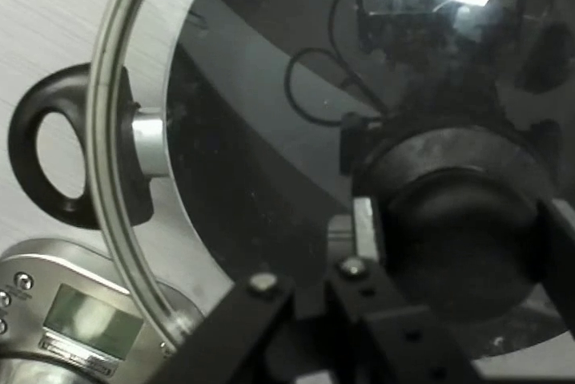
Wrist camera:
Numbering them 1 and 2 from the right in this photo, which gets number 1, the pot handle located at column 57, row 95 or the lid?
The lid
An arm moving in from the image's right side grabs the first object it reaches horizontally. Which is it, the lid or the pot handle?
The lid
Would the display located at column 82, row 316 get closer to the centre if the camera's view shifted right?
No
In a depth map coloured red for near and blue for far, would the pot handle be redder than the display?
Yes
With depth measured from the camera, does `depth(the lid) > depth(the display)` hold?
No
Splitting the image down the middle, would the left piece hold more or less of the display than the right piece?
More
